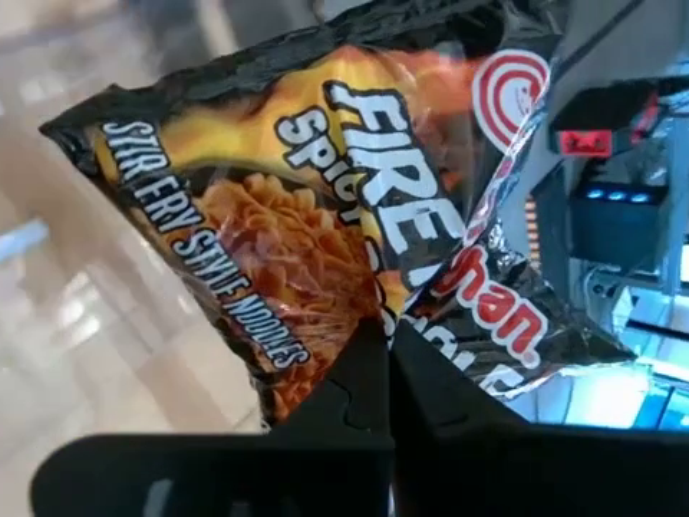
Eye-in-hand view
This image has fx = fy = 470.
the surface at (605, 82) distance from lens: 256.0 centimeters
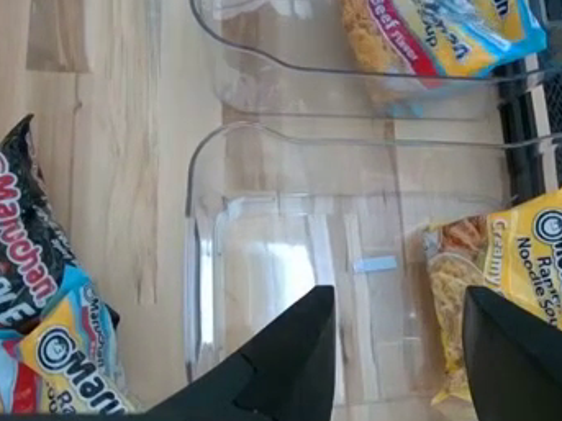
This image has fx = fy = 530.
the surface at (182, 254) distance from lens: 37.0 centimeters
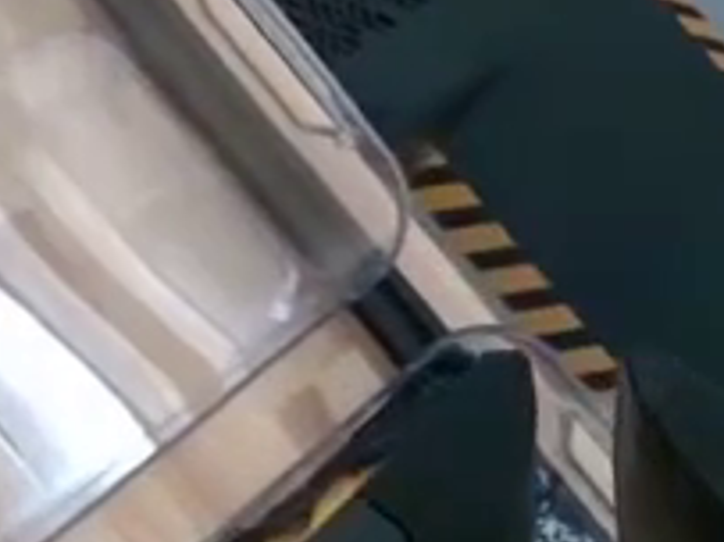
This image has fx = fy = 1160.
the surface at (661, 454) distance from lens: 8.4 centimeters
